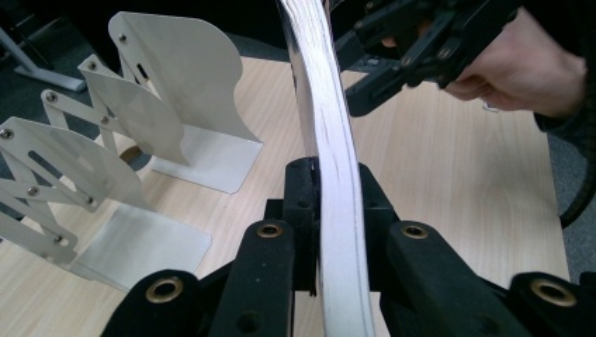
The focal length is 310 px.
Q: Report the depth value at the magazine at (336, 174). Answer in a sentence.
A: Relative to the camera, the magazine at (336, 174) sits at a depth of 7 centimeters.
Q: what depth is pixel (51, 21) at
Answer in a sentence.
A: The z-distance from the camera to pixel (51, 21) is 216 centimeters.
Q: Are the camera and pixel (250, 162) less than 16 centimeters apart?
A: no
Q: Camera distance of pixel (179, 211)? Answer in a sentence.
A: Measured from the camera, pixel (179, 211) is 37 centimeters away.
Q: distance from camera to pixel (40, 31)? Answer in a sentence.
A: The range from the camera to pixel (40, 31) is 211 centimeters.
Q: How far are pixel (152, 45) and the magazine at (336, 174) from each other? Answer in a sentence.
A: The Euclidean distance from pixel (152, 45) to the magazine at (336, 174) measures 35 centimeters.
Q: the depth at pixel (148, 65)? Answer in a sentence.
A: The image puts pixel (148, 65) at a depth of 37 centimeters.
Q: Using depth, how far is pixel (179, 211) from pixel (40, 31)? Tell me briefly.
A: Straight-line distance, pixel (179, 211) to pixel (40, 31): 261 centimeters.
